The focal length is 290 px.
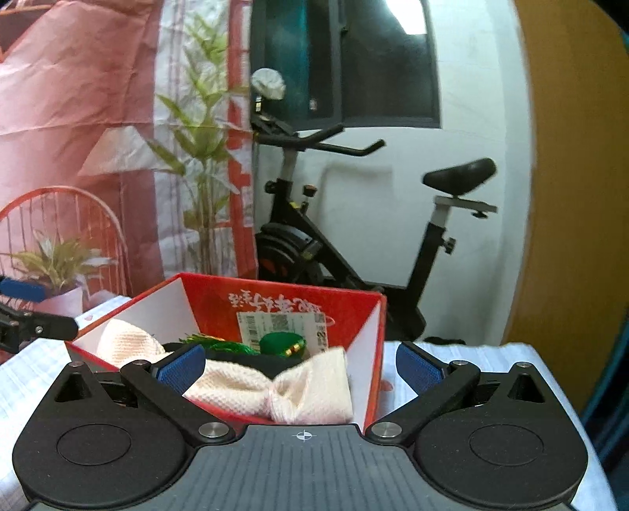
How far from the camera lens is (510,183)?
80.2cm

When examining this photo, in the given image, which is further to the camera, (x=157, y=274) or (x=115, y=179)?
(x=157, y=274)

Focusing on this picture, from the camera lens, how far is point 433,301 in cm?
115.8

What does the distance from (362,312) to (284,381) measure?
0.512ft

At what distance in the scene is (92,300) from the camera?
1.963ft

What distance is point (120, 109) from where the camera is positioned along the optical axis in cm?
54.8

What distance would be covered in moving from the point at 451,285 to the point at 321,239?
1.882ft

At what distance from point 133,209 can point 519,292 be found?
3.052 ft

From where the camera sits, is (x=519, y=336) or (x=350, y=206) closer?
(x=519, y=336)

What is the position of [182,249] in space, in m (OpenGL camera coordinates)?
(-0.355, 0.076, -0.827)

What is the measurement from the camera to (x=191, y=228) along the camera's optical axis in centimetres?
84.0

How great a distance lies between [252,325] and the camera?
40.6 centimetres

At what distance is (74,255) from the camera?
1.765ft

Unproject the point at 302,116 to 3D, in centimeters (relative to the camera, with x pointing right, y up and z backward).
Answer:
(0.9, 84.6, -141.4)

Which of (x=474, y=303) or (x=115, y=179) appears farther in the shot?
(x=474, y=303)

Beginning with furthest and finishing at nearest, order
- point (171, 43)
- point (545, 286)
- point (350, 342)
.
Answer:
point (171, 43), point (545, 286), point (350, 342)

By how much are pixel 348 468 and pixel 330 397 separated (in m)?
0.16

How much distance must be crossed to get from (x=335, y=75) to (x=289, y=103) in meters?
0.32

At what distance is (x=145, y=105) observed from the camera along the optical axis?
1.977 ft

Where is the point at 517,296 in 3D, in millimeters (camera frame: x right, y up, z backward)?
(456, -46, -497)

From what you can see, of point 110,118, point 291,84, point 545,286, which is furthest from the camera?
point 291,84

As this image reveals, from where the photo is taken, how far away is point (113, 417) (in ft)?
0.18

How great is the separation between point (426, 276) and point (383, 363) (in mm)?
552
